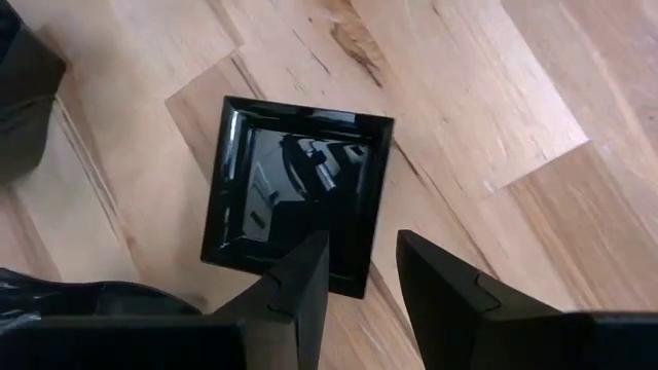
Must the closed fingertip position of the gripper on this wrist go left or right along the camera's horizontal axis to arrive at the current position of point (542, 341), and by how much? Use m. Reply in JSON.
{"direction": "right", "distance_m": 0.016}

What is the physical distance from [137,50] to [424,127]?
0.421 feet

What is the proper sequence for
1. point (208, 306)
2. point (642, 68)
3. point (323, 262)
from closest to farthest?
1. point (323, 262)
2. point (642, 68)
3. point (208, 306)

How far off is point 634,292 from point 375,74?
0.390 feet

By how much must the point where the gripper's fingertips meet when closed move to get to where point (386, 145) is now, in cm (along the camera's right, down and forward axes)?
(0.8, -3.4, 1.6)

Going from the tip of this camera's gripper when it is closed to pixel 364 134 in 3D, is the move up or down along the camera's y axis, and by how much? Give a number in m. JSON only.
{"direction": "up", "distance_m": 0.038}

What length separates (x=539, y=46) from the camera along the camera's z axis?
11.7 cm

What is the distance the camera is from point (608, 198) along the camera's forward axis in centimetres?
11.5

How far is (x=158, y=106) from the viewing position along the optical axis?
0.474ft

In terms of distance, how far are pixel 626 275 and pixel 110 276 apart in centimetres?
20.5

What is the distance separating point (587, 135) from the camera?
0.115m

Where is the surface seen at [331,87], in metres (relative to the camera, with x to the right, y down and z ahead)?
(-0.001, -0.039, 0.131)

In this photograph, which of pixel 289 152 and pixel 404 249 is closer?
pixel 404 249

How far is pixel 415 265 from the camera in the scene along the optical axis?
0.283ft

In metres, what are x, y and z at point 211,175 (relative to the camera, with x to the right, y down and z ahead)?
(-0.052, -0.005, 0.140)

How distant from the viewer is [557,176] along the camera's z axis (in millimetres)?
117

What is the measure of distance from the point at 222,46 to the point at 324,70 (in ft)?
0.149

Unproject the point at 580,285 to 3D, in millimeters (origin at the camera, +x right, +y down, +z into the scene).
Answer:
(86, 35, 117)

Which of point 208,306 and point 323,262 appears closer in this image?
point 323,262

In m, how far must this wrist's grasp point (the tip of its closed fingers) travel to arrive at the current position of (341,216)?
0.023

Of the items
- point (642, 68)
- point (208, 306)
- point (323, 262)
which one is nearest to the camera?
point (323, 262)

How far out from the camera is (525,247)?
0.392ft

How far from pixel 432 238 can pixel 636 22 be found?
100 millimetres

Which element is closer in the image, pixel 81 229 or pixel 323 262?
pixel 323 262

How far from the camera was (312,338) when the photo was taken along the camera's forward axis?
75 millimetres

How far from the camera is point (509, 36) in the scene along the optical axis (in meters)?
0.119

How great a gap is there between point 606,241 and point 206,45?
0.170 meters
